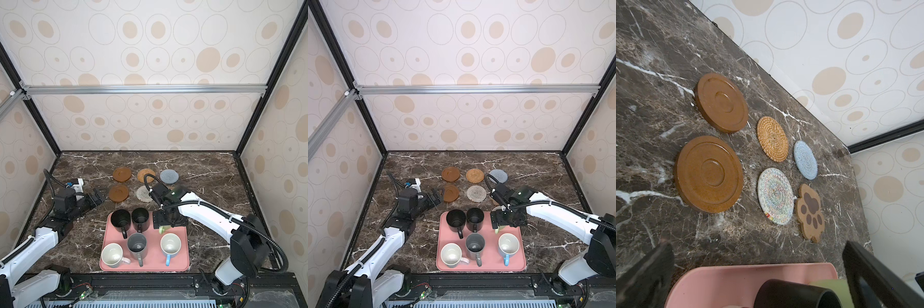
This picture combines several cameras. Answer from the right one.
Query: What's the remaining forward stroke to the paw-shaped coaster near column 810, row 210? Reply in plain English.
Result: Measured along the approach axis, the fingertips are short of the paw-shaped coaster near column 810, row 210 by 254 mm.
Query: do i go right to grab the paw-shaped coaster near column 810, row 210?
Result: yes
